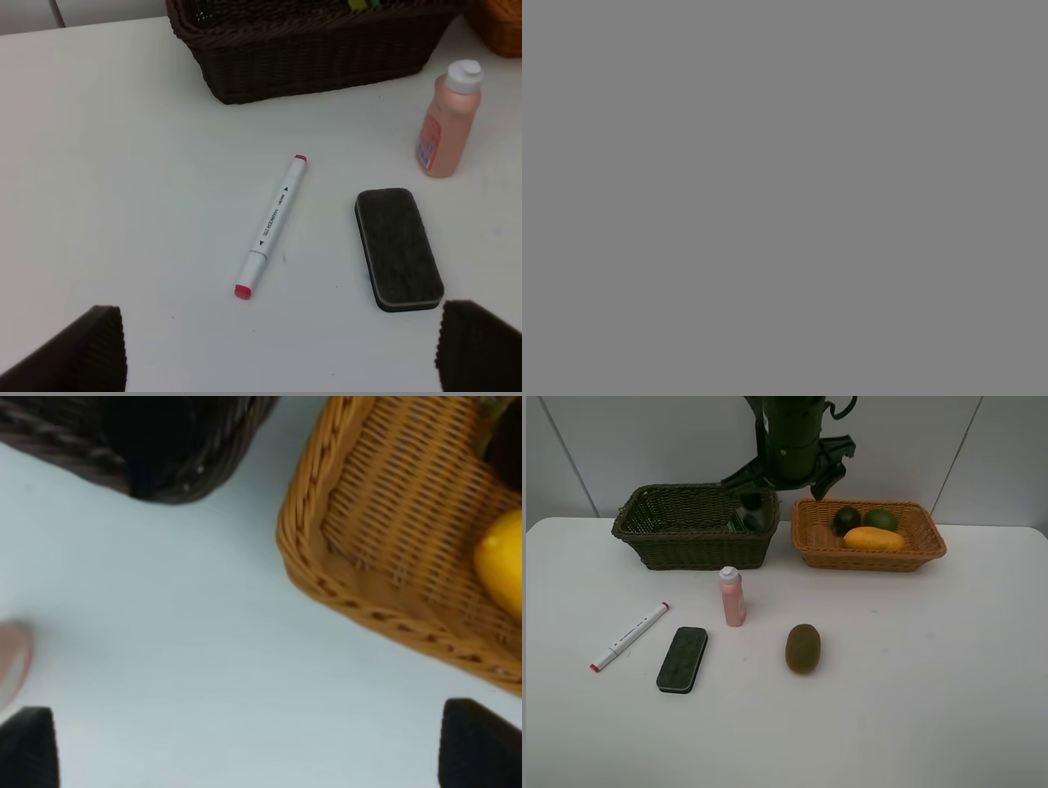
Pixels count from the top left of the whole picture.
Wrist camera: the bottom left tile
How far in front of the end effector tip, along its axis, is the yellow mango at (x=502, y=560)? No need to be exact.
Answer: Roughly 168 millimetres.
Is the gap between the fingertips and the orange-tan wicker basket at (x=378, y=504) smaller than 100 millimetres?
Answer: No.
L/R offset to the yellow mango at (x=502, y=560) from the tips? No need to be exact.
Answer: Right 140 millimetres.
